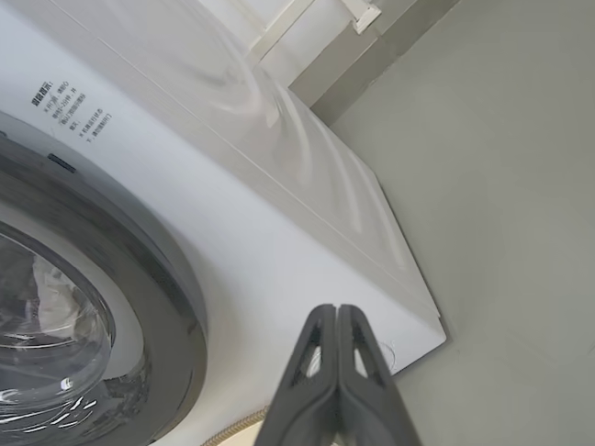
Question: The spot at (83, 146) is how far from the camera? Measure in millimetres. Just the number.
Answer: 335

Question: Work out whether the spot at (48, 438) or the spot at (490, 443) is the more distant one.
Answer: spot at (48, 438)

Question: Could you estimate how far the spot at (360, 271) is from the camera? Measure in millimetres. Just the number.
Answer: 432

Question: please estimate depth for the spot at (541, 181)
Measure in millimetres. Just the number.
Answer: 549

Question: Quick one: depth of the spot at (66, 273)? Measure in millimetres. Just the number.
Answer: 359

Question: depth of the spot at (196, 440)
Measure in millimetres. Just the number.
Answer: 566

